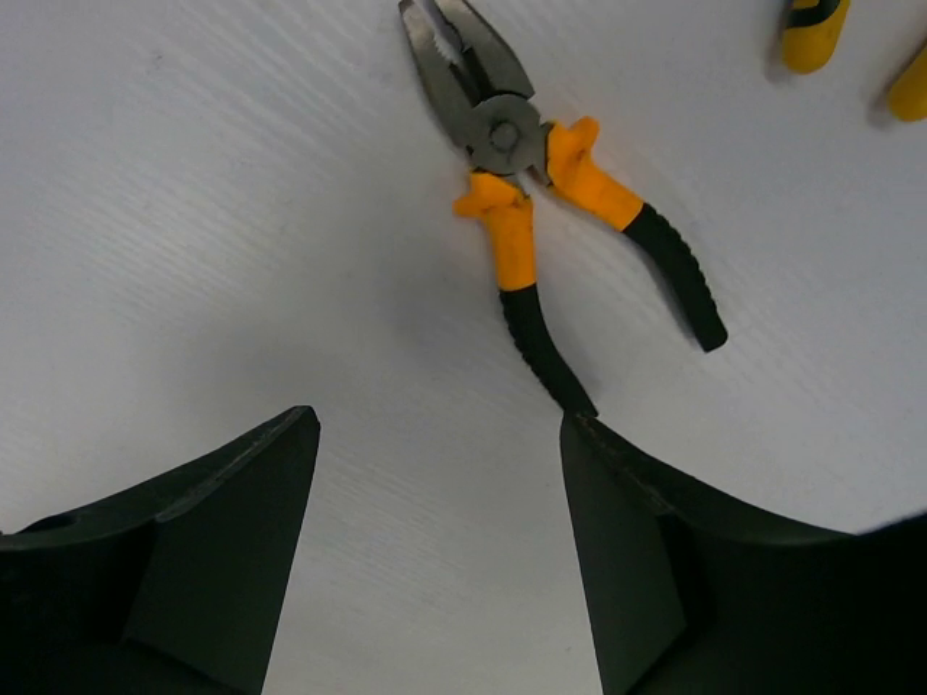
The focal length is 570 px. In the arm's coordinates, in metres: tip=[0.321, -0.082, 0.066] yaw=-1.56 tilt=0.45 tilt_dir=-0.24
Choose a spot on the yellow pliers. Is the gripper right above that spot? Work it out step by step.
Yellow pliers: pixel (811, 29)
Spot straight below the gripper: (425, 346)
Offset right in the picture: about 0.102 m
Offset up in the picture: about 0.094 m
Picture right, in the arm's axes = (cos(yaw), sin(yaw)) = (cos(-1.56), sin(-1.56)) = (0.011, -1.000)
Picture up, in the arm's axes = (-sin(yaw), cos(yaw)) = (1.000, 0.011)
Move = offset right * picture right + offset up * picture up = 0.102 * (0.011, -1.000) + 0.094 * (1.000, 0.011) = (0.095, -0.101) m
Goal = tip + move = (0.321, -0.082) + (0.095, -0.101) = (0.416, -0.183) m
Length of the move = sqrt(0.095^2 + (-0.101)^2) = 0.139 m
Lined up (within 0.02 m)? 0.139 >= 0.02, so no
